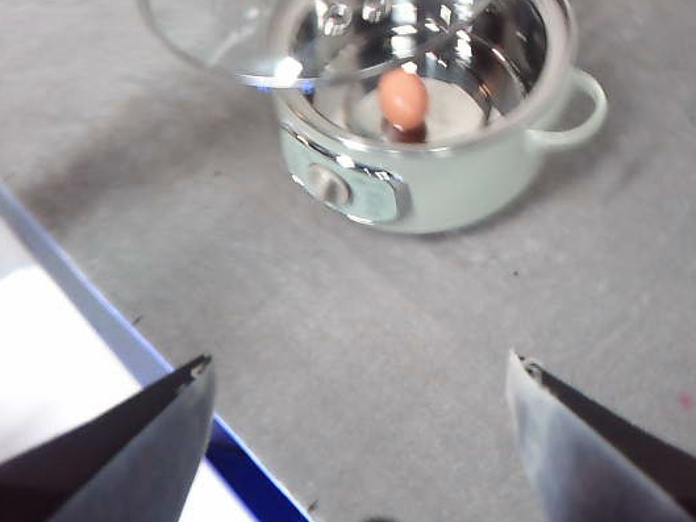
Q: Relative to the camera, is the pot at (454, 193) nearer than the point at (336, 115)? Answer yes or no.
A: Yes
Q: how far between the point at (470, 383) and the pot at (454, 193)
Give it in meters.
A: About 0.149 meters apart.
Q: the depth at the point at (578, 253), in meters?
A: The camera is 0.501 meters from the point at (578, 253).
Q: i need the depth for the point at (96, 158)
Give it in meters.
A: The depth is 0.598 meters.
